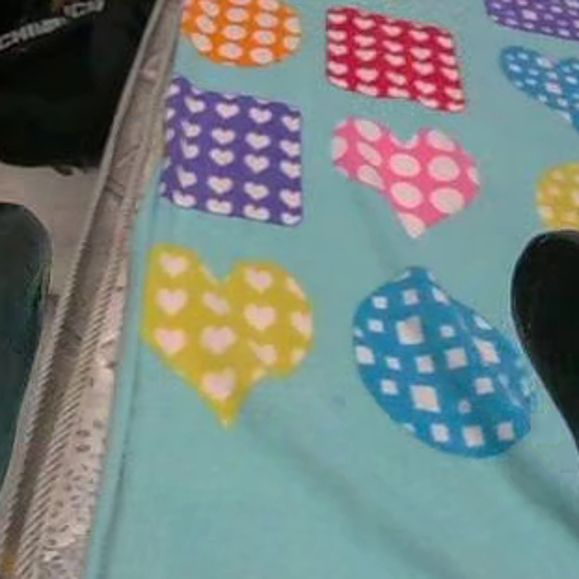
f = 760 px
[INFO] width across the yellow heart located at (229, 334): 4.9 inches.
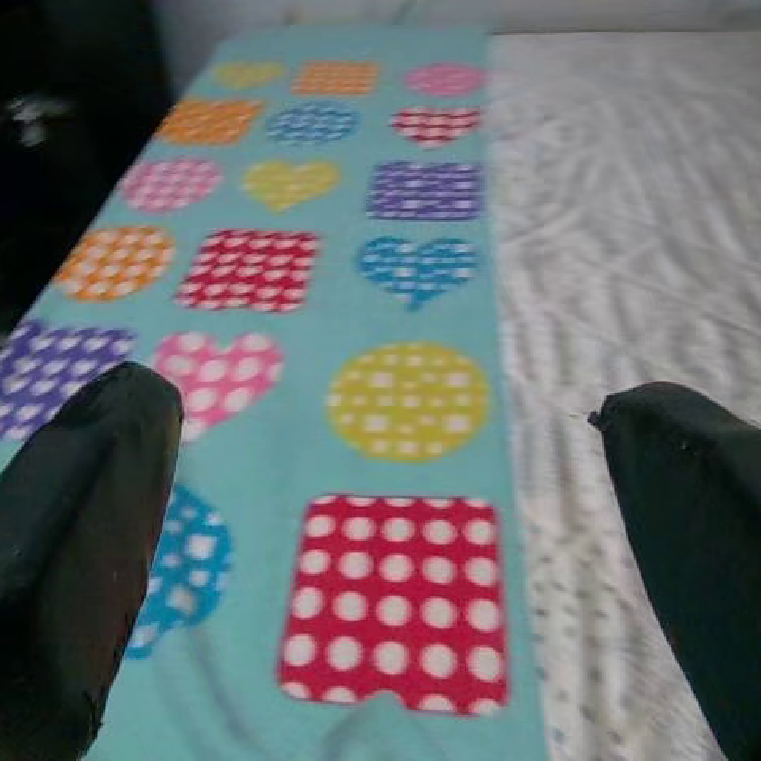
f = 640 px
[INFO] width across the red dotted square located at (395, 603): 5.4 inches.
